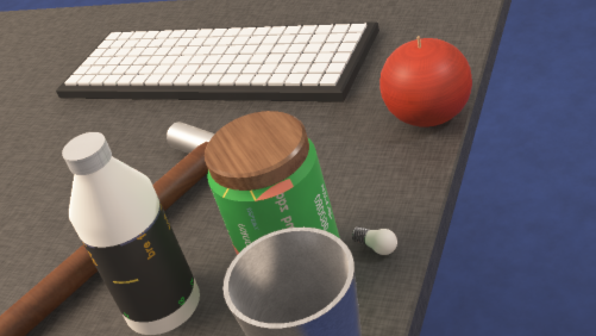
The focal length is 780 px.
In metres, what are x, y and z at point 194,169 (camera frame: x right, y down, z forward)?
(-0.094, 0.002, 0.700)

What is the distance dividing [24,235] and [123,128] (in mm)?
165

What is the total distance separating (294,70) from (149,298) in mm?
325

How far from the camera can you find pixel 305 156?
518 millimetres

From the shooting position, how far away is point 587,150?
1.720 meters

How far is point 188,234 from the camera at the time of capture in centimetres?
66.3

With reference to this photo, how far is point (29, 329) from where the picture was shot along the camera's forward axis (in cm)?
60.4

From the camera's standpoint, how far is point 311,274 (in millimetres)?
490

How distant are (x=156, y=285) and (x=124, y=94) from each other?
361 millimetres

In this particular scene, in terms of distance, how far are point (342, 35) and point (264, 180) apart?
0.366 metres

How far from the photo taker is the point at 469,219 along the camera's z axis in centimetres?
163.8

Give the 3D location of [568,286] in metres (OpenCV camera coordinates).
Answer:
(0.492, 0.216, 1.453)

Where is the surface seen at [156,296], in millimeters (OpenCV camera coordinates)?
(-103, 93, 559)

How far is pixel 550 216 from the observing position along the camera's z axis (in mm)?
1596

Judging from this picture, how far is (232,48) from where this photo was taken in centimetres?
86.5

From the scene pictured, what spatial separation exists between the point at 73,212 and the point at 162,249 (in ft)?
0.223

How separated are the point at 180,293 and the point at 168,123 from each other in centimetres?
27.7

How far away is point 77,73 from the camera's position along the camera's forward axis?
90.7 centimetres
